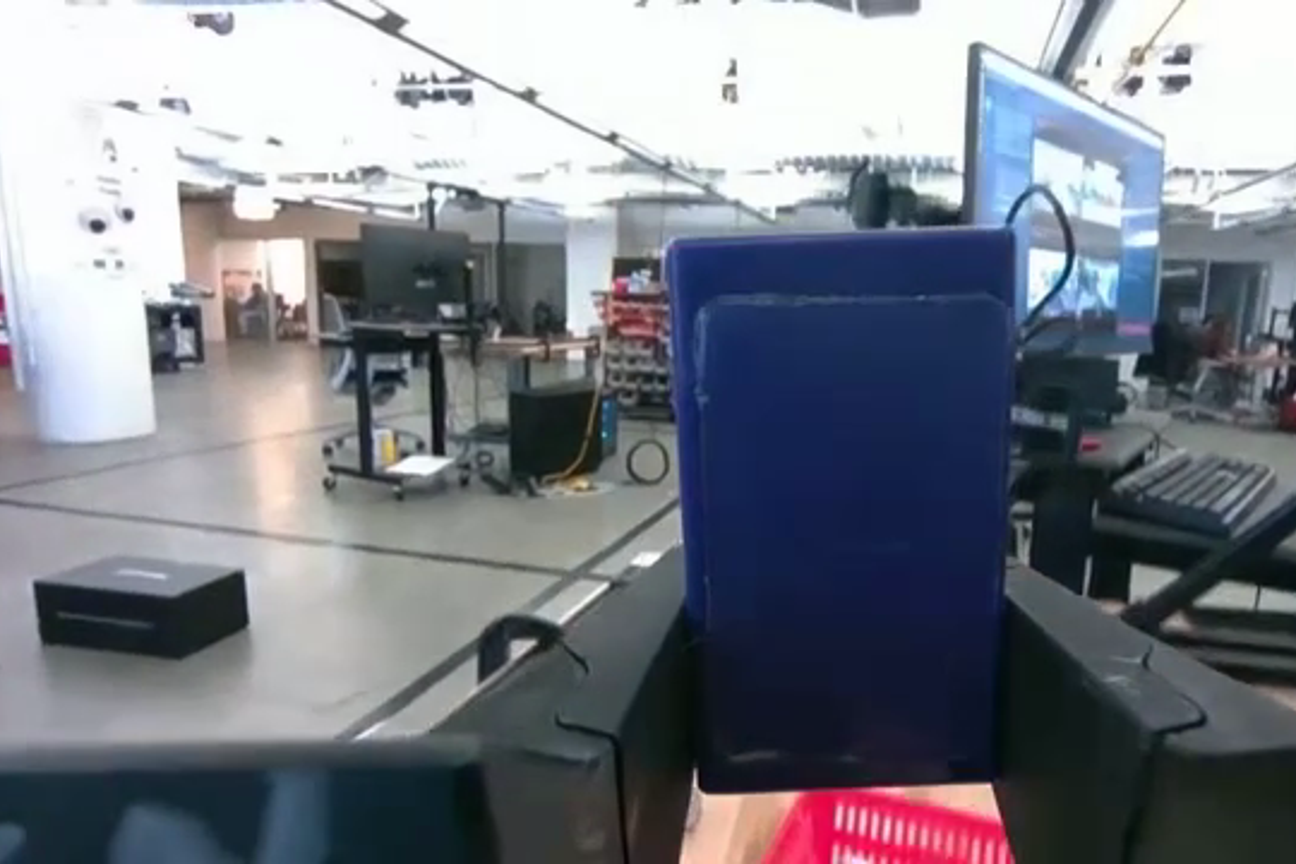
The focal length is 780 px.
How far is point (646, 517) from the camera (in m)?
4.053
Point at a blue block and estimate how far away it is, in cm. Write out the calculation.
Pixel: (843, 346)
Opposite edges: (840, 236), (861, 783)
Apparent size = √((861 − 840)² + (783 − 236)²) = 547 px
True size ≈ 6.0 cm
Distance from the camera = focal length × true size / apparent size = 780 × 6.0 / 547 = 8.6 cm
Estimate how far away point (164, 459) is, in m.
4.642
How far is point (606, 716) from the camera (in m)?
0.061
